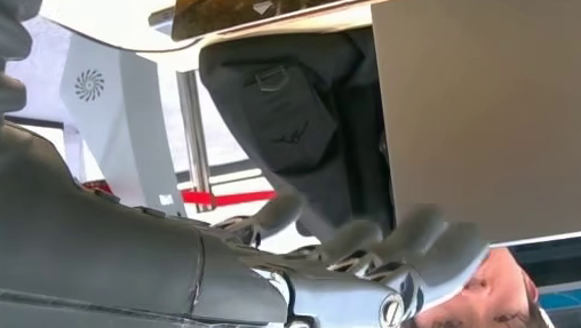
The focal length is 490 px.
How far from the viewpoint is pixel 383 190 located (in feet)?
1.956

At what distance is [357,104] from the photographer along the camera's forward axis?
608 mm

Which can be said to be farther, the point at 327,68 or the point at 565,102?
the point at 327,68

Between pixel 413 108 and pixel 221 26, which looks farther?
pixel 413 108

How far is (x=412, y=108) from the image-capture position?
11.85 inches

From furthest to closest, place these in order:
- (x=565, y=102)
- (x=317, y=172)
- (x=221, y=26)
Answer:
1. (x=317, y=172)
2. (x=565, y=102)
3. (x=221, y=26)

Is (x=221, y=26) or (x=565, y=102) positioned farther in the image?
(x=565, y=102)

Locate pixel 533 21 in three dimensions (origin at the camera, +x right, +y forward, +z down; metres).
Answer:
(0.156, 0.294, -0.092)

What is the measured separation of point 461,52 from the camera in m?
0.303

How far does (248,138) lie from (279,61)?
3.78 inches

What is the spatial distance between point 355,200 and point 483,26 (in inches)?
12.49

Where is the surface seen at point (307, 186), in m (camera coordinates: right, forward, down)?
(0.021, 0.577, 0.026)

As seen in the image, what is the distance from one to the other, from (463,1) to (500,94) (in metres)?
0.077

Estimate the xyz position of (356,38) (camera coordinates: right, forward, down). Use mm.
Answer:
(80, 586, -153)

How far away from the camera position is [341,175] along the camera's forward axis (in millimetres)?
580

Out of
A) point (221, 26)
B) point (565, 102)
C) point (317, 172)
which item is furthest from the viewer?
point (317, 172)

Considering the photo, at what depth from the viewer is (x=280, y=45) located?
22.26 inches

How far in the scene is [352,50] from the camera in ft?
1.935

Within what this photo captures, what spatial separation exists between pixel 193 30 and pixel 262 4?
0.067ft

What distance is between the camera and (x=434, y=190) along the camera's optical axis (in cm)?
27.5

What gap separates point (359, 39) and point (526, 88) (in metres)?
0.332

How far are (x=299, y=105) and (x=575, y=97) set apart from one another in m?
0.345

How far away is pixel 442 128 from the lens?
288 millimetres
